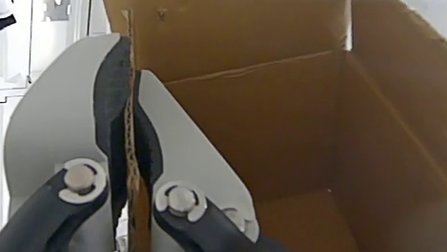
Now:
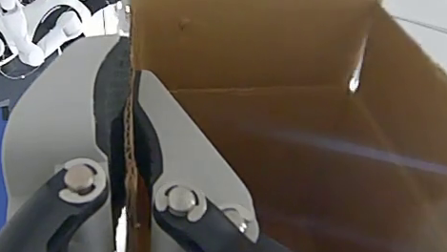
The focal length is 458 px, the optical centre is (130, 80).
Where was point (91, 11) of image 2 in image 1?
out of view
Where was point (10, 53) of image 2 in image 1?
out of view
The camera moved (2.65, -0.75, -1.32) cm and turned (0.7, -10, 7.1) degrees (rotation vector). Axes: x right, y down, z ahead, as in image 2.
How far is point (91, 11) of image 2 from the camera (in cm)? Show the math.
Match in image 1: out of view, so can't triangulate
Estimated depth ~ 259.6 cm
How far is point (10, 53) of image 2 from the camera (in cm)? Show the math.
Match in image 1: out of view, so can't triangulate
Estimated depth ~ 248.8 cm
